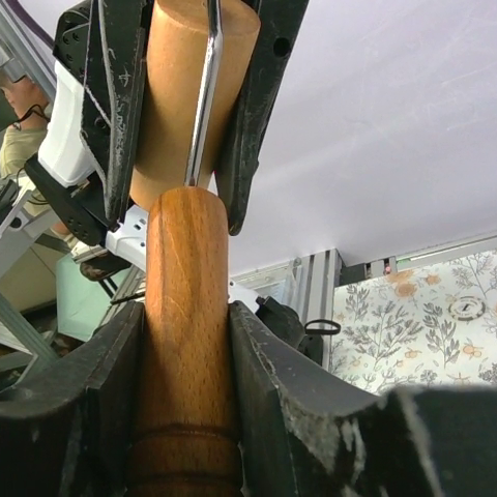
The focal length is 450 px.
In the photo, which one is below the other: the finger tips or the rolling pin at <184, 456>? the rolling pin at <184, 456>
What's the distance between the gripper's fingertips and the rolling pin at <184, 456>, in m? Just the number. 0.057
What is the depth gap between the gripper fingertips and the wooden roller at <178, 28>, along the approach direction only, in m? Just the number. 0.081
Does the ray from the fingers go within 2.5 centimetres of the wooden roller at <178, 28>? no
